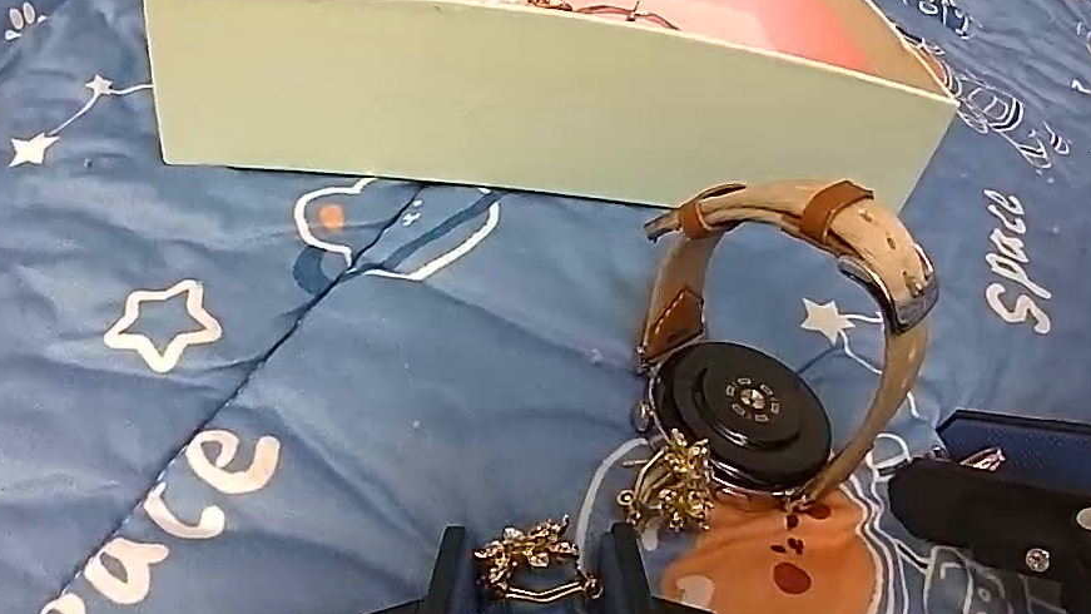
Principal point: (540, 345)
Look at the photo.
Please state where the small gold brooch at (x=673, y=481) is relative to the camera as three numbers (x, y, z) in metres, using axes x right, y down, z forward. (0.023, 0.023, 0.134)
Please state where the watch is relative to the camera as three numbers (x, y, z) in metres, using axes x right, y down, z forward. (0.036, 0.013, 0.146)
